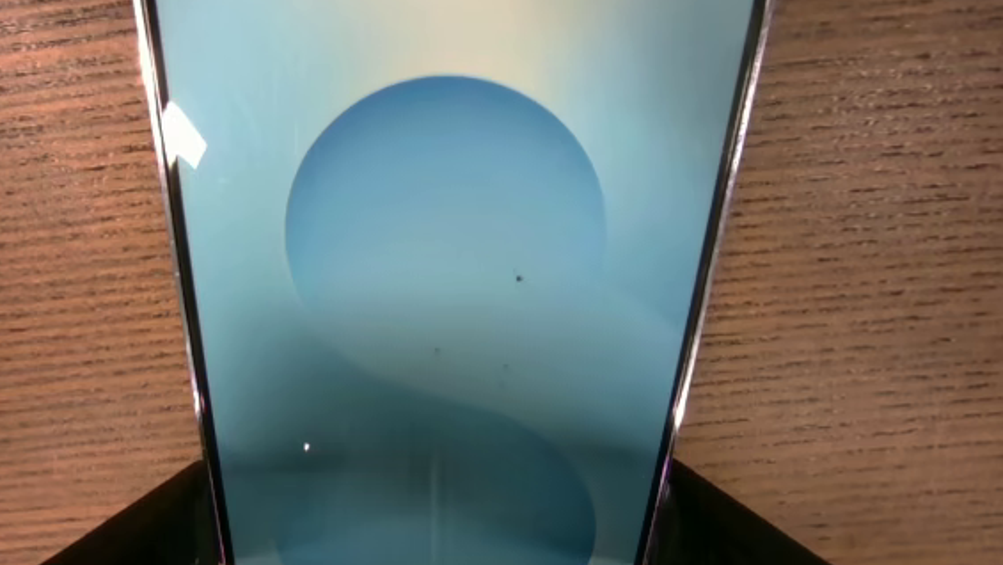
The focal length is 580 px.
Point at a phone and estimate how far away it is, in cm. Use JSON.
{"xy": [448, 132], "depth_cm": 6.9}
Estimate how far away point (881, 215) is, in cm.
8.4
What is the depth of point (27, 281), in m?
0.085
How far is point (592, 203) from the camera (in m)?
0.072
